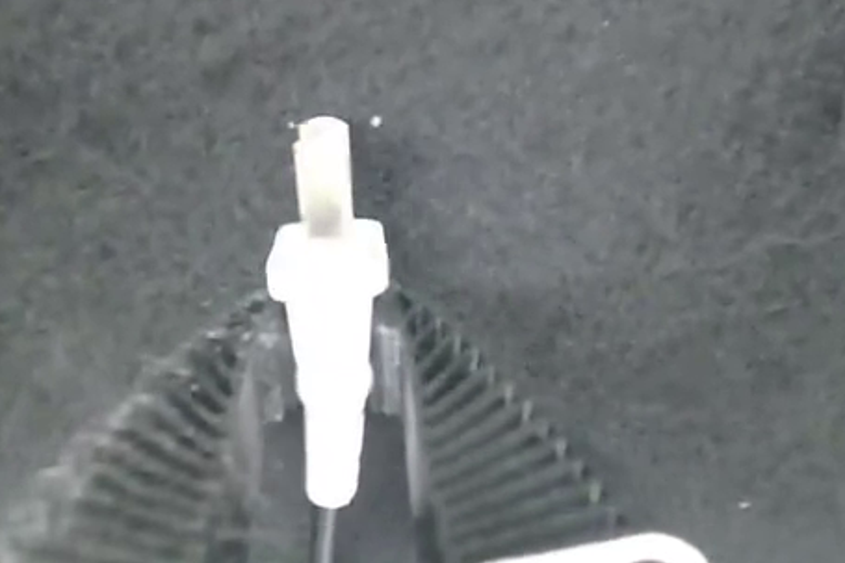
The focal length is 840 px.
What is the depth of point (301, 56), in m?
0.117
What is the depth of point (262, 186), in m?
0.121
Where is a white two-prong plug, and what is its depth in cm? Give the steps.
Position in the image: (327, 253)
Opposite edges: (327, 117), (327, 508)
Size in pixels = 508 - 117 = 391 px
True size: about 5.6 cm
Depth = focal length * true size / size in pixels = 840 * 5.6 / 391 = 12.0 cm
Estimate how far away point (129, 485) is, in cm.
8.7
